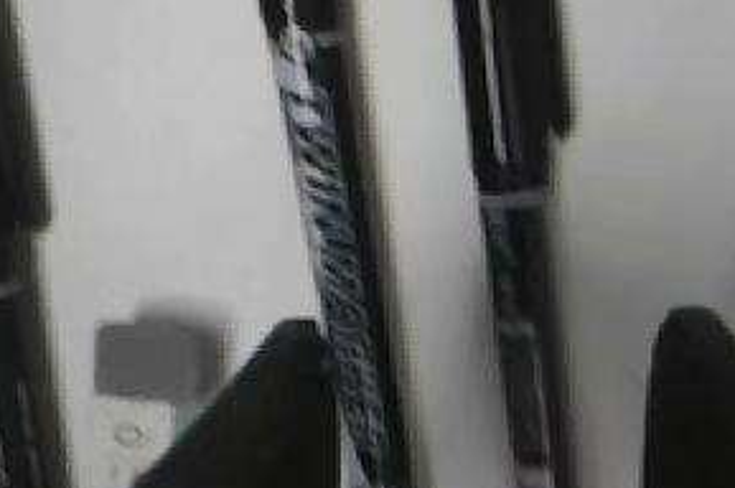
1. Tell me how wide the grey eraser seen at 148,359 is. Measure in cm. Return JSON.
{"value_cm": 1.0}
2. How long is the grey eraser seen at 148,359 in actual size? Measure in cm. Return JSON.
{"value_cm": 1.5}
